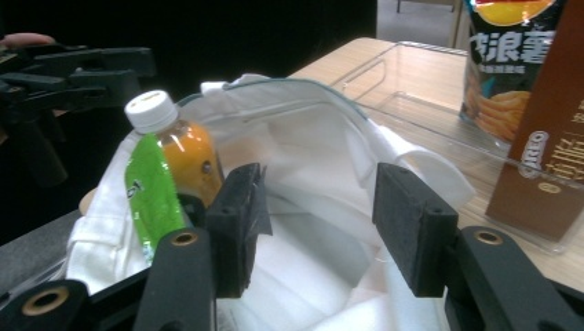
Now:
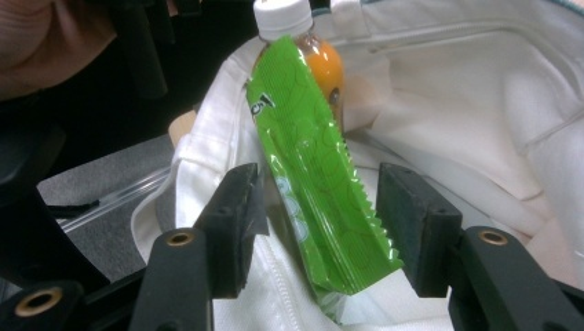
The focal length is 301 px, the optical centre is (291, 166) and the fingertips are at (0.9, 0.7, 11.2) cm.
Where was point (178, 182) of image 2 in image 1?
[70, 263]
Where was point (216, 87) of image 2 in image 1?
[114, 167]
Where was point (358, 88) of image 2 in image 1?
[249, 147]
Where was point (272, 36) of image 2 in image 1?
[144, 131]
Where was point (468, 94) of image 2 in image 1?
[329, 143]
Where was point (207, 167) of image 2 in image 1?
[102, 243]
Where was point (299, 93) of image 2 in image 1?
[157, 179]
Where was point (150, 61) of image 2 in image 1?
[48, 153]
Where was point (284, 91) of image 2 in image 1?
[148, 178]
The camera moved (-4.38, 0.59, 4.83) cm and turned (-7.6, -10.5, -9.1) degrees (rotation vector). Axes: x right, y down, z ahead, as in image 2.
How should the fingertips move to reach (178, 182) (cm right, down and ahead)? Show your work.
Match in image 1: (70, 263)
Lens distortion: small
With the camera's turn undone = (70, 263) rotated by (7.6, 10.5, 9.1) degrees = (142, 186)
Shift in x = 142 - 178 = -36 px
Pixels from centre = 142 - 291 = -149 px
Depth = (focal length * move right - pixels from centre * move ahead) / shift = (301 * (-4.38) - (-149) * 4.83) / (-36) = (-1318.38 - (-719.67)) / (-36) = -598.71 / (-36) = 16.6 cm
Right of the camera = (x - centre x) * depth / focal length = (178 - 291) * 16.6 / 301 = -6.2 cm
Down from the camera = (y - centre y) * depth / focal length = (182 - 166) * 16.6 / 301 = 0.9 cm
From the fingertips = (right, down, depth) - fingertips = (-6.2, 0.9, 16.6) - (0.9, 0.7, 11.2) = (-7.1, 0.2, 5.4) cm
If I closed now, would that point be between the fingertips? no
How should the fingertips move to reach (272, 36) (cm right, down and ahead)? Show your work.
Match in image 1: (144, 131)
Lens distortion: small
With the camera's turn undone = (144, 131) rotated by (7.6, 10.5, 9.1) degrees = (214, 76)
Shift in x = 214 - 272 = -58 px
Pixels from centre = 214 - 291 = -77 px
Depth = (focal length * move right - pixels from centre * move ahead) / shift = (301 * (-4.38) - (-77) * 4.83) / (-58) = (-1318.38 - (-371.91)) / (-58) = -946.47 / (-58) = 16.3 cm
Right of the camera = (x - centre x) * depth / focal length = (272 - 291) * 16.3 / 301 = -1.0 cm
Down from the camera = (y - centre y) * depth / focal length = (36 - 166) * 16.3 / 301 = -7.0 cm
From the fingertips = (right, down, depth) - fingertips = (-1.0, -7.0, 16.3) - (0.9, 0.7, 11.2) = (-1.9, -7.7, 5.1) cm
If I closed now, would that point be between the fingertips? no
